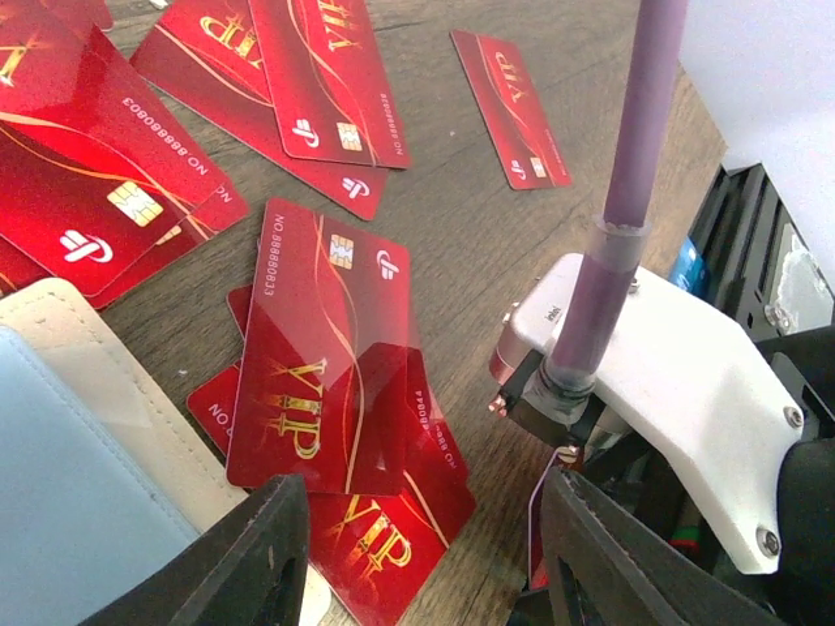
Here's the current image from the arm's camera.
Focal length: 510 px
**Question:** If a cord tied at the lens exactly reached the red credit card at pixel x=493, y=64, would it be too short for the red VIP card at pixel x=320, y=411?
**Answer:** no

**Question:** From the camera's view, which side of the red VIP card at pixel x=320, y=411 should you push, left or right, to slide it toward the red credit card at pixel x=493, y=64?
**Answer:** left

